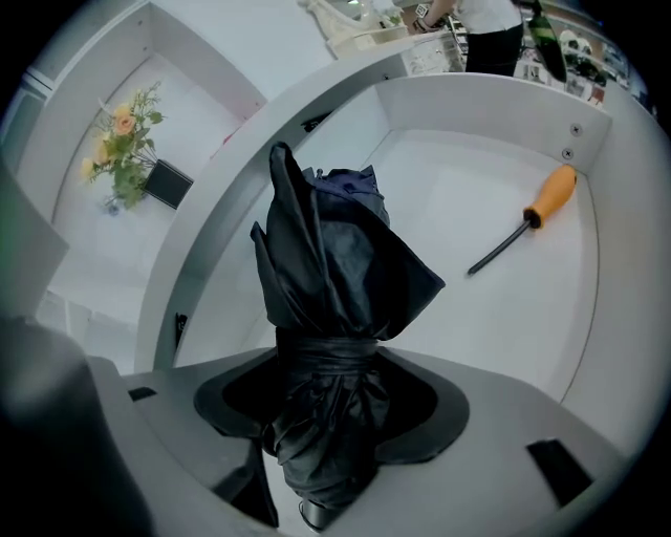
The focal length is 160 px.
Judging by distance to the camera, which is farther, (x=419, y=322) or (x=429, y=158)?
(x=429, y=158)

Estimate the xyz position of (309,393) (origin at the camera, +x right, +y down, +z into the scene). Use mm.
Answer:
(-13, 66, 71)

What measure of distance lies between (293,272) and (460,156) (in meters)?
0.213

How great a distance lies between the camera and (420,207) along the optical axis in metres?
0.136

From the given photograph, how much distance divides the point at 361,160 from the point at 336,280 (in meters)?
0.193

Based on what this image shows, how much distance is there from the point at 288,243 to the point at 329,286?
3.3 centimetres

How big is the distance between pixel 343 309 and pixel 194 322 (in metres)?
0.171

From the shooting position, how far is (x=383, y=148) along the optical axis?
19.2cm

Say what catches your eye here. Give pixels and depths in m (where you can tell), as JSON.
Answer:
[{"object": "umbrella", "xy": [337, 274], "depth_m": 0.079}, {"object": "orange-handled screwdriver", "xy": [550, 195]}, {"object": "smooth white drawer", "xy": [618, 209]}]

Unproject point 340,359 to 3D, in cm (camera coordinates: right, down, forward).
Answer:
(0.3, 4.8, 7.8)

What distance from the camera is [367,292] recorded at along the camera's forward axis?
0.273ft

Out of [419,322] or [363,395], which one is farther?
[419,322]

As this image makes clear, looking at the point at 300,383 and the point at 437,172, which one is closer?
the point at 300,383

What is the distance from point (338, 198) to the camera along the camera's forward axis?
0.268ft

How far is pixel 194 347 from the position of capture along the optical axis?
138 millimetres

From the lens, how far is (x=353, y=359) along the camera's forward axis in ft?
0.263

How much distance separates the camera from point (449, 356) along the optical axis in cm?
8.4

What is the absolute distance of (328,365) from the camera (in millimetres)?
77
